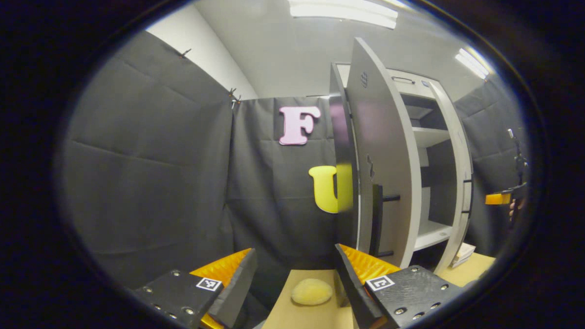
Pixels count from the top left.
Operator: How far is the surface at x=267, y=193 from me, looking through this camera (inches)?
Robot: Roughly 35.6 inches.
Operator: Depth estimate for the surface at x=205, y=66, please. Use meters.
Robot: Its depth is about 1.094 meters.
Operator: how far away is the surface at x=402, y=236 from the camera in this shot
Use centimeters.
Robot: Approximately 15.5 centimeters.
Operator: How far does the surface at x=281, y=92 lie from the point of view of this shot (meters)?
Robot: I'd say 2.626 meters.
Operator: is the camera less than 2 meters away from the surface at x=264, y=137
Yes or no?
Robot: yes
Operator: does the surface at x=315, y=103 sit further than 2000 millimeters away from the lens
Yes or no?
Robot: no
